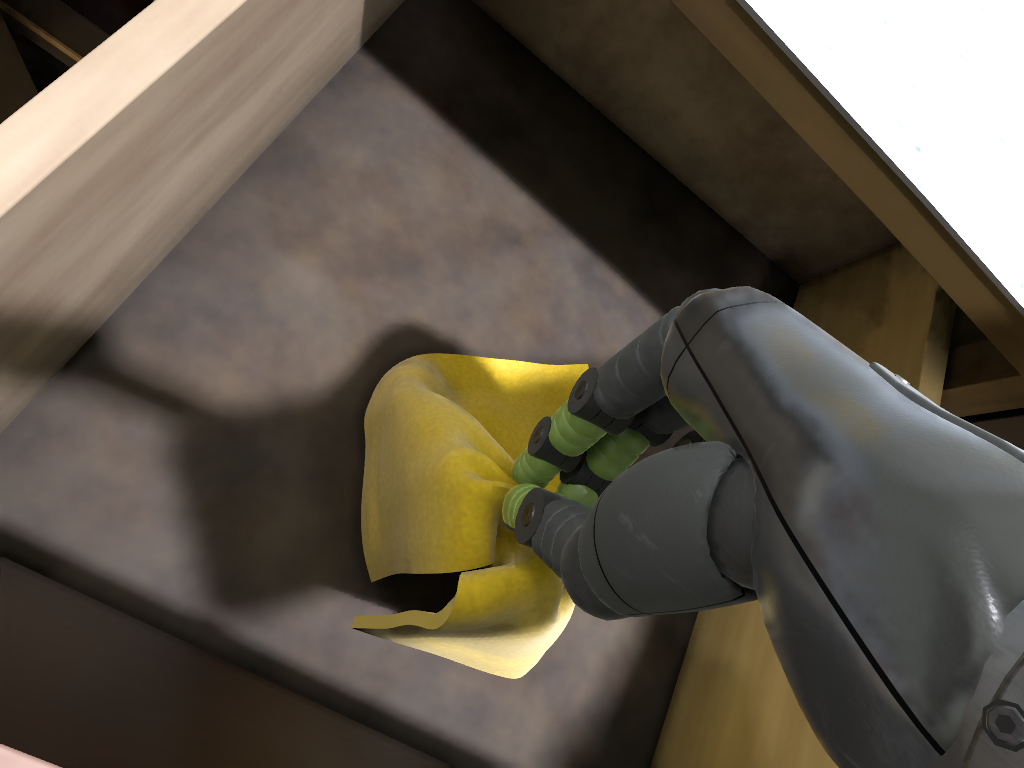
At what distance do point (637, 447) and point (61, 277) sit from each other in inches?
8.03

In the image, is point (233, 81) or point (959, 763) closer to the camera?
point (959, 763)

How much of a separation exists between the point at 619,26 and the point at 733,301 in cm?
30.0

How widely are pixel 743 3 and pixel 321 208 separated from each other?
0.21m

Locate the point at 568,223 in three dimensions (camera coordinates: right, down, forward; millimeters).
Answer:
(36, -103, 370)

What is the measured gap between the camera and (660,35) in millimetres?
342

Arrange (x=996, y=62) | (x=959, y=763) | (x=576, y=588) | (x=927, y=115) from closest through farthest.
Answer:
(x=959, y=763), (x=576, y=588), (x=927, y=115), (x=996, y=62)

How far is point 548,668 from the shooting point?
0.30 meters

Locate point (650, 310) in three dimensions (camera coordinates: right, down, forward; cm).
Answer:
(9.2, -4.9, 38.3)

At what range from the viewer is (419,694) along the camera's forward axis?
0.27m

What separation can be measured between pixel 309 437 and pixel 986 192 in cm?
30.6

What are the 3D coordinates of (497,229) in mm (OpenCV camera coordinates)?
(-9, -93, 347)

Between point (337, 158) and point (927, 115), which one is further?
point (337, 158)

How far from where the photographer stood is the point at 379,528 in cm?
24.2

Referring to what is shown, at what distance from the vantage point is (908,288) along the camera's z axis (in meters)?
0.35

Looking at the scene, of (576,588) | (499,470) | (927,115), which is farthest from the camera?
(927,115)

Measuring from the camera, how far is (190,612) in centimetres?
24.1

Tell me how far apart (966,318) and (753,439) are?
0.34 metres

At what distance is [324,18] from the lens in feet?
0.86

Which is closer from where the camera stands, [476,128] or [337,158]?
[337,158]

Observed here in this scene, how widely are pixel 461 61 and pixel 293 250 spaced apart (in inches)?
6.77

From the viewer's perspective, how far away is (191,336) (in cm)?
26.4

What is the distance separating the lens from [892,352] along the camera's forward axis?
336 mm
